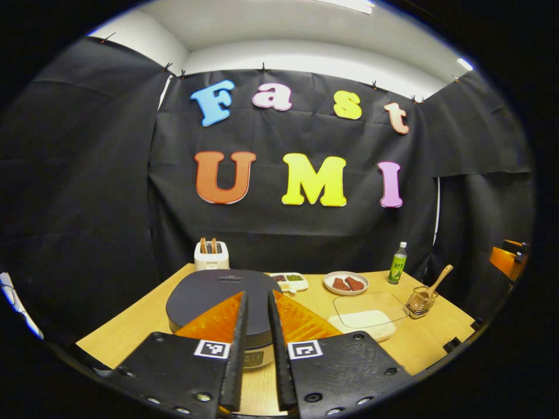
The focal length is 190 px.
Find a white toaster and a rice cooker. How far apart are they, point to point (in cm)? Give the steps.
White toaster: at (211, 256), depth ≈ 58.7 cm
Rice cooker: at (219, 291), depth ≈ 30.3 cm
Gap in the image plane ≈ 9.7 cm
Depth gap = 58.7 - 30.3 = 28.4 cm
Total distance = √(gap in the image plane² + depth gap²) = √(9.7² + 28.4²) = 30.0 cm
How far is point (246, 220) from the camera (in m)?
0.937
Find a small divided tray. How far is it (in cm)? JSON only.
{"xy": [289, 281], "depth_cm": 72.1}
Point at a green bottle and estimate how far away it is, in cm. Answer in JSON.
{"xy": [397, 263], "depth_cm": 62.1}
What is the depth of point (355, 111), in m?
0.882
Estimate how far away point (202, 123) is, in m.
0.889
